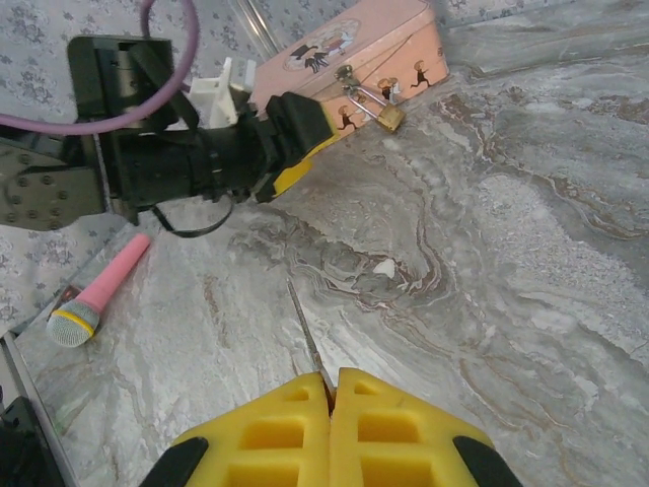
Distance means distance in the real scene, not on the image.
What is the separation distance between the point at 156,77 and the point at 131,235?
44.7 centimetres

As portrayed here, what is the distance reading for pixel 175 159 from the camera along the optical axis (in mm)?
279

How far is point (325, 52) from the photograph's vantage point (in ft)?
1.629

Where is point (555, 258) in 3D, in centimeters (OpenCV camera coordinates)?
(15.9, 1.1, 27.4)

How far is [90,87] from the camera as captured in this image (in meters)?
0.235

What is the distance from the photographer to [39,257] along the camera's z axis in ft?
2.044

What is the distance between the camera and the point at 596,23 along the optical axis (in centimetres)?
41.5

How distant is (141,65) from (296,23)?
0.614 metres

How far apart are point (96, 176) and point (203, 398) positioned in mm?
204

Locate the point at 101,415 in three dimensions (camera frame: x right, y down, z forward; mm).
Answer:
(-224, 172, 391)

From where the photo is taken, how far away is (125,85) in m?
0.238

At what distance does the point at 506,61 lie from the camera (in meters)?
0.450

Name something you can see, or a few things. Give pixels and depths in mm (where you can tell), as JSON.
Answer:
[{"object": "pink toy microphone", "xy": [96, 294], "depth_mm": 498}, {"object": "key", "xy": [303, 330]}, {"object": "padlock", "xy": [388, 119], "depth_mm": 459}]

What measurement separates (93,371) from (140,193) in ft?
0.935

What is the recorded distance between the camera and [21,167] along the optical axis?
23.0 cm

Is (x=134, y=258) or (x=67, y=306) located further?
(x=134, y=258)

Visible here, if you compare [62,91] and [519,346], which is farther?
[62,91]

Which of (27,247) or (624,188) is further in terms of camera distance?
(27,247)
